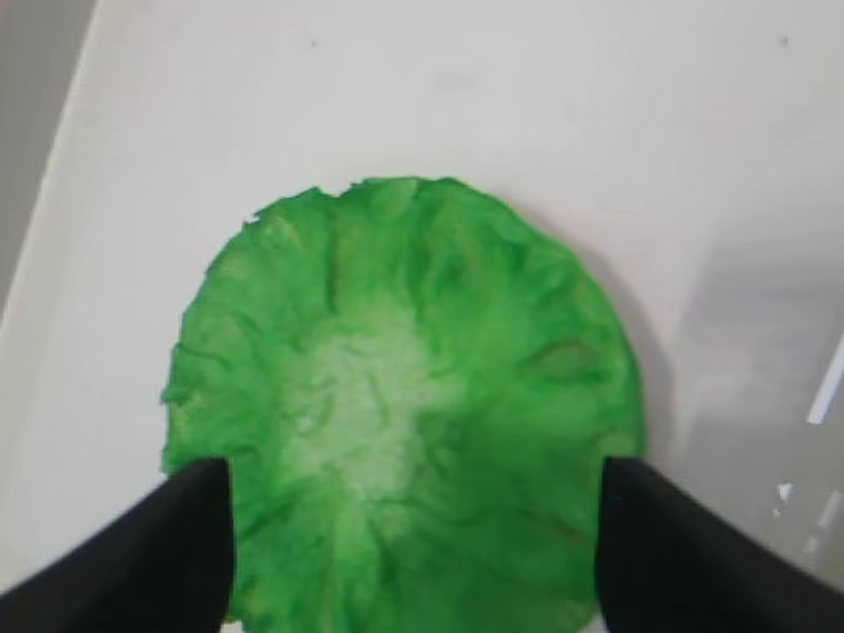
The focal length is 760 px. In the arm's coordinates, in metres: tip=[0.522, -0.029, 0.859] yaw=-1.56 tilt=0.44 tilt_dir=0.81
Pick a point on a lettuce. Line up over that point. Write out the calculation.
Lettuce: at (406, 370)
Going straight down, the gripper lands at: (487, 446)
Gap right in the picture ≈ -0.020 m
Gap up in the picture ≈ 0.017 m
Picture right, in the arm's axes = (cos(yaw), sin(yaw)) = (cos(-1.56), sin(-1.56)) = (0.011, -1.000)
Picture up, in the arm's axes = (-sin(yaw), cos(yaw)) = (1.000, 0.011)
Move = gap right × picture right + gap up × picture up = -0.020 × (0.011, -1.000) + 0.017 × (1.000, 0.011) = (0.017, 0.020) m
New position = tip + move = (0.522, -0.029) + (0.017, 0.020) = (0.539, -0.009) m
Length of the move = √(0.017² + 0.020²) = 0.026 m
Lined up before the move (within 0.02 m)? 0.026 ≥ 0.02, so no
